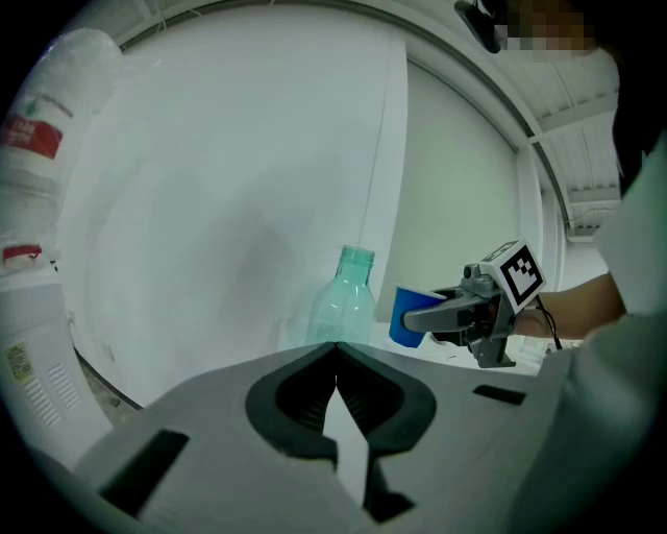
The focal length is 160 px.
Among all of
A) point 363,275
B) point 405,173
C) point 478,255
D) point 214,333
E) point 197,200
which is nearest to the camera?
point 363,275

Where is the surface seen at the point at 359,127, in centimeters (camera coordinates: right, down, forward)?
(7.4, -41.4, 37.6)

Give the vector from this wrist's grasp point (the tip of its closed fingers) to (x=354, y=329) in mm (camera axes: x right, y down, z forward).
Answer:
(28, 56, 152)

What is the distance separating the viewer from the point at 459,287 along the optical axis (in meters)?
0.209

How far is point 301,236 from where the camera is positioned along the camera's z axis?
0.378m

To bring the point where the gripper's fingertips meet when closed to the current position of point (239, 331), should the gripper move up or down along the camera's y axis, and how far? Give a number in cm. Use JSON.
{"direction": "down", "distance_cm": 12.1}

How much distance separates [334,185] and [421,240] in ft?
1.455

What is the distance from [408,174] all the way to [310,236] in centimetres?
52.6

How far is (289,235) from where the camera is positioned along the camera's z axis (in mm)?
372

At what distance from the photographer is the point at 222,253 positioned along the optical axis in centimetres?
34.4

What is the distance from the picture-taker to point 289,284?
383 mm

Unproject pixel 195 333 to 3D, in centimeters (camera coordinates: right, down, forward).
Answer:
(-39.6, 19.1, 34.3)

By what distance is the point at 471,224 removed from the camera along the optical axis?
67.5cm

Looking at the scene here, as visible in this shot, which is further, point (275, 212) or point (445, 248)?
point (445, 248)

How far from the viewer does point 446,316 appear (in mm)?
145

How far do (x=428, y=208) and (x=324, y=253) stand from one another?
0.538 metres

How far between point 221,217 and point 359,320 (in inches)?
15.69

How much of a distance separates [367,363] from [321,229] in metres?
0.344

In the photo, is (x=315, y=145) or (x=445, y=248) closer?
(x=315, y=145)

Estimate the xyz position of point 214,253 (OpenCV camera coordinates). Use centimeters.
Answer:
(-30.2, -3.2, 34.0)

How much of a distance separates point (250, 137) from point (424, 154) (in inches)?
28.60

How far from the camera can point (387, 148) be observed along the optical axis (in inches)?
15.59

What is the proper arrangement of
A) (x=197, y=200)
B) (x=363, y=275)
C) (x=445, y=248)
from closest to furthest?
(x=363, y=275) < (x=197, y=200) < (x=445, y=248)

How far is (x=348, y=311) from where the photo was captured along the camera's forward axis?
25.9 centimetres

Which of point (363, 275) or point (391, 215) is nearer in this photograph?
point (363, 275)

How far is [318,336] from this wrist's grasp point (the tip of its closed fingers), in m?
0.167

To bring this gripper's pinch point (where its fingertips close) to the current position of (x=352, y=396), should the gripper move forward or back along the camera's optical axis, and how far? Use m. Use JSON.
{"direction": "back", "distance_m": 0.027}
